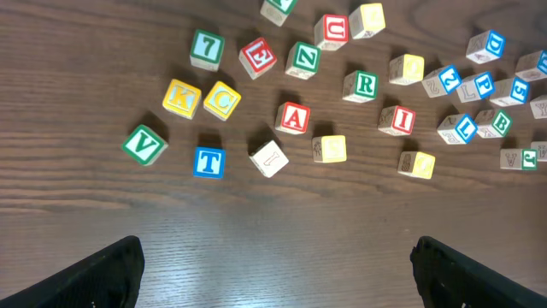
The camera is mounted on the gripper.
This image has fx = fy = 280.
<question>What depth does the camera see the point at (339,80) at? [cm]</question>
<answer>35.5</answer>
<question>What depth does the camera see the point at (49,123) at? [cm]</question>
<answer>27.6</answer>
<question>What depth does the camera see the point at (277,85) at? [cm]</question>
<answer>33.5</answer>
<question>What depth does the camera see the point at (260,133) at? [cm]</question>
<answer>33.0</answer>
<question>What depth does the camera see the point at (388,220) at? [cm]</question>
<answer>37.5</answer>
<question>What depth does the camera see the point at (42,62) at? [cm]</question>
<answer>27.4</answer>
